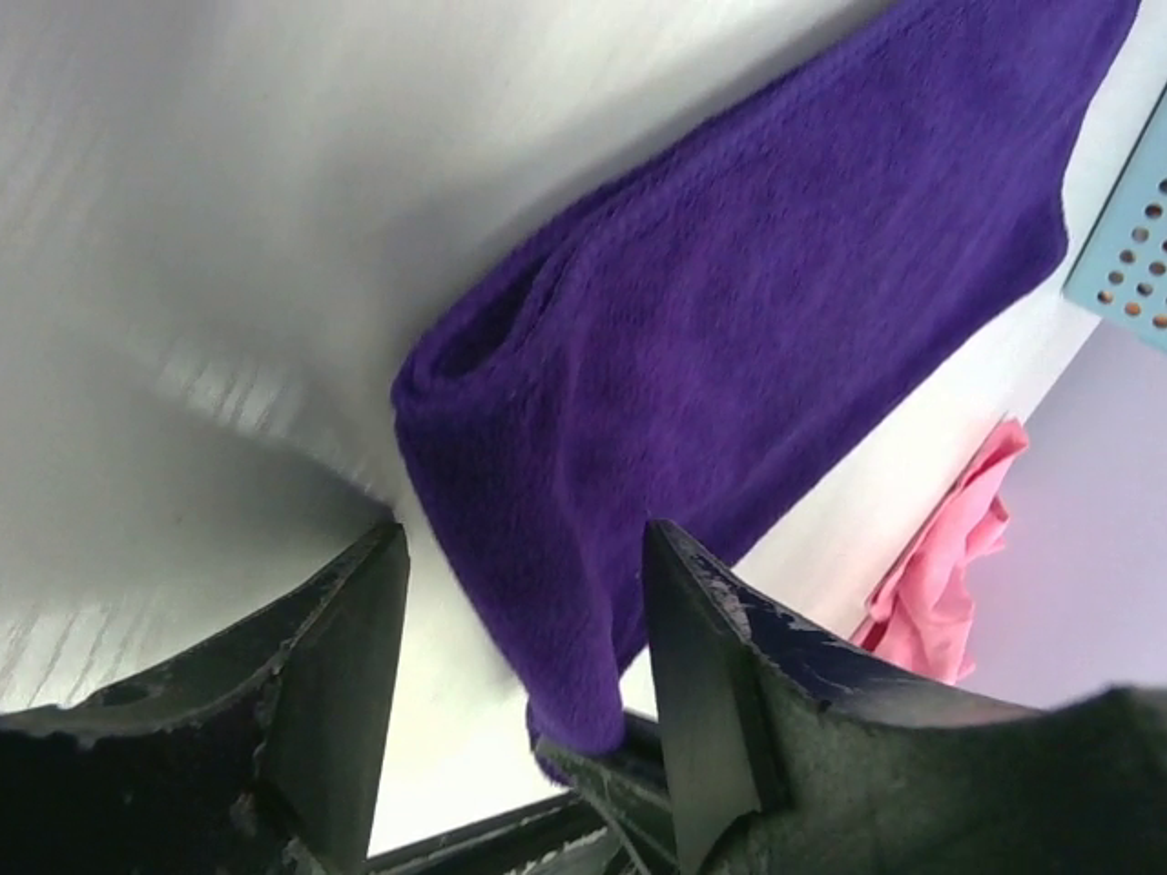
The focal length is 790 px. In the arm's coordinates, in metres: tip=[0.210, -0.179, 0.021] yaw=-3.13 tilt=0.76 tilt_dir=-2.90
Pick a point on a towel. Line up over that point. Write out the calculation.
Towel: at (691, 341)
Where the gripper would land: (519, 538)
Error right in the image: about 0.053 m
Error up in the image: about 0.018 m
Image right, in the arm's axes = (cos(yaw), sin(yaw)) = (cos(-3.13), sin(-3.13)) = (-1.000, -0.012)
Image up, in the arm's axes = (-sin(yaw), cos(yaw)) = (0.012, -1.000)
Move = error right * image right + error up * image up = 0.053 * (-1.000, -0.012) + 0.018 * (0.012, -1.000) = (-0.053, -0.019) m
New position = tip + move = (0.210, -0.179) + (-0.053, -0.019) = (0.157, -0.198) m
Distance to move = sqrt((-0.053)^2 + (-0.019)^2) = 0.056 m
Lined up before the move (within 0.02 m)? 0.056 >= 0.02, so no
